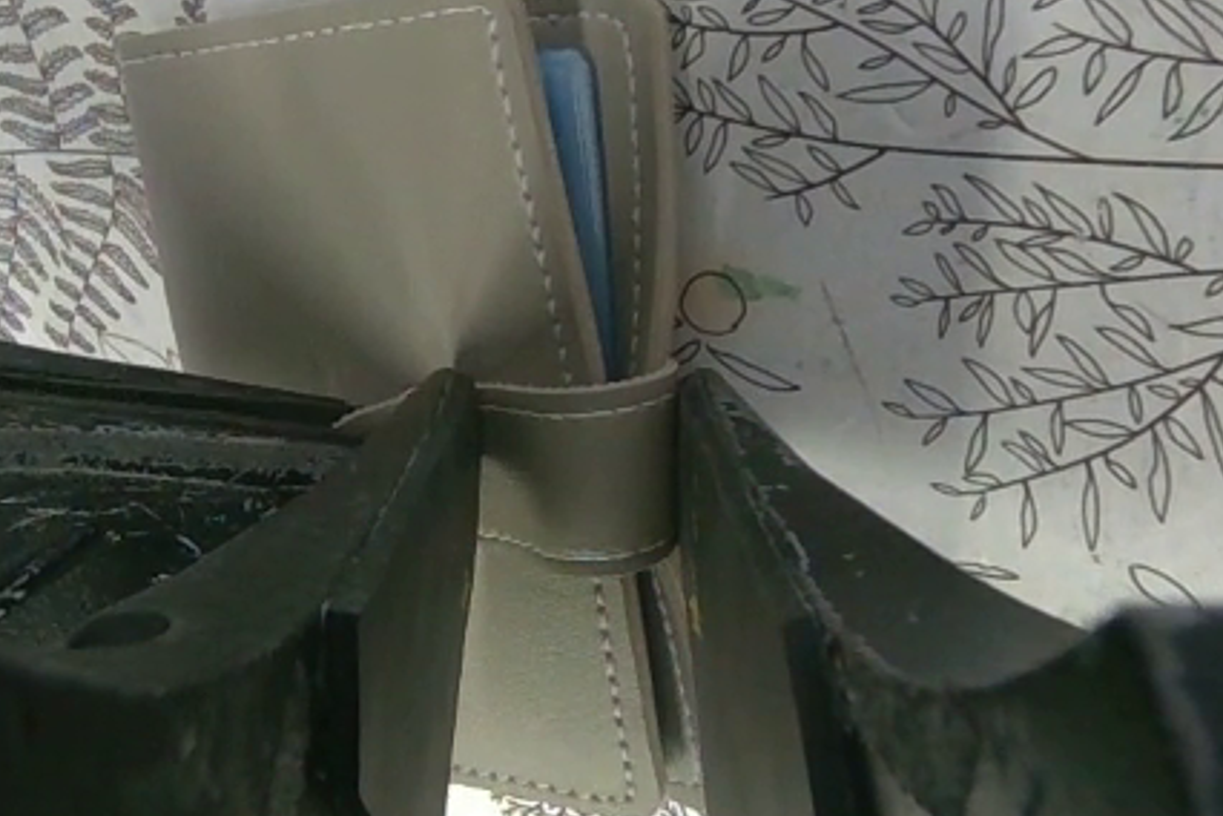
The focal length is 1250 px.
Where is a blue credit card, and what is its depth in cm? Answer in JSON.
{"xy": [569, 81], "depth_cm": 13.9}
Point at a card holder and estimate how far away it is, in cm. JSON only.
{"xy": [366, 219], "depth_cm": 15.0}
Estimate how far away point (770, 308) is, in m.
0.145
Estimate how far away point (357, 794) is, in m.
0.070
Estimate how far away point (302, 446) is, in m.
0.142
